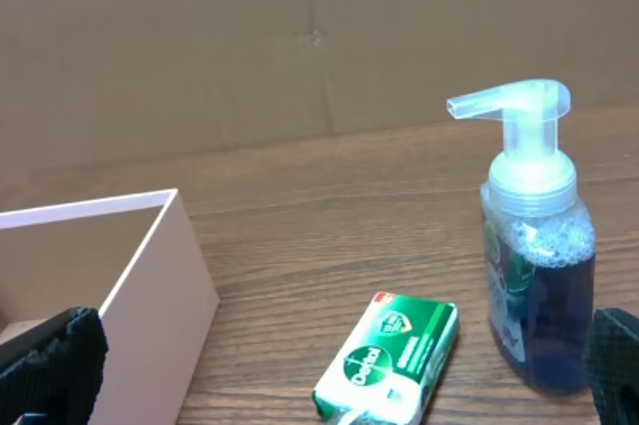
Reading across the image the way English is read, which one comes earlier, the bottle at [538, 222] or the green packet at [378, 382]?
the green packet

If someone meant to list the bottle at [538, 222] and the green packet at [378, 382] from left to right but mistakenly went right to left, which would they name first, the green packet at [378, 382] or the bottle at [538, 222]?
the bottle

